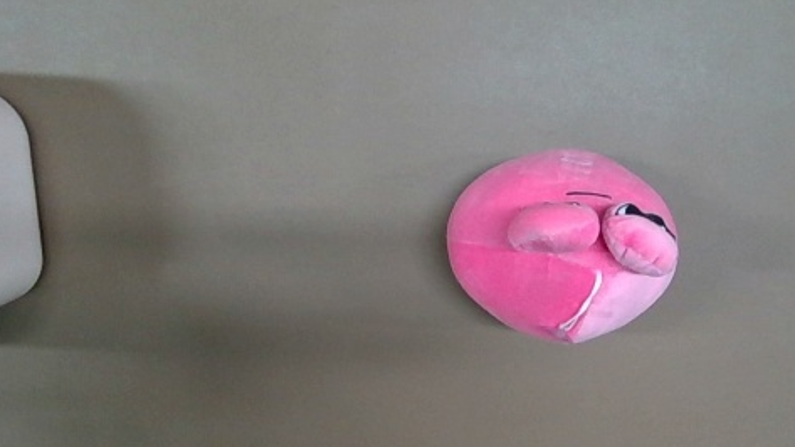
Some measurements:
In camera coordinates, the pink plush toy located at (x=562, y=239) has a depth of 0.418 m.
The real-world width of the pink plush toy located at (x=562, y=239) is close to 0.164 m.
